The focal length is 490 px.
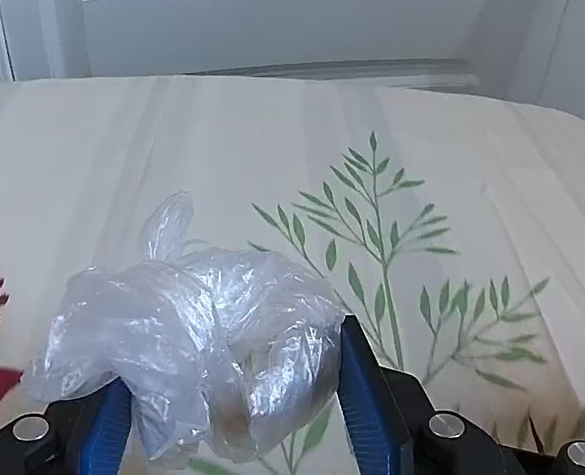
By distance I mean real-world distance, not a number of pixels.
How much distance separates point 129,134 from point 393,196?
0.555ft

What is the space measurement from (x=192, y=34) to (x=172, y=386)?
1.759 ft

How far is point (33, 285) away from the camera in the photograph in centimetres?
19.9

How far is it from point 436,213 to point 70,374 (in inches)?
8.89

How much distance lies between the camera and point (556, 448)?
167 mm

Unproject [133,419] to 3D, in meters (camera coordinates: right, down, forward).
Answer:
(-0.033, 0.039, 0.094)

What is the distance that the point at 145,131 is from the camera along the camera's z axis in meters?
0.29

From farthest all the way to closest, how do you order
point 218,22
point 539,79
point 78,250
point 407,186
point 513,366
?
point 539,79
point 218,22
point 407,186
point 78,250
point 513,366

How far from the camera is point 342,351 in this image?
0.11 metres

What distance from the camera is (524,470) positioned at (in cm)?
7.3

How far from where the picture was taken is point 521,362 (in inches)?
7.78

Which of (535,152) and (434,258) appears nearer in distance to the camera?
(434,258)

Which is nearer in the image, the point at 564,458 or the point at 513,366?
the point at 564,458

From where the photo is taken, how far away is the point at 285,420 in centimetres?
10.0

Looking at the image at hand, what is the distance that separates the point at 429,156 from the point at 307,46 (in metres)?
0.37

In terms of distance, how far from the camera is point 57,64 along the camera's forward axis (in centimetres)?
50.2

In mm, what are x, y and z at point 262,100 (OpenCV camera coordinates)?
(-21, -99, 338)
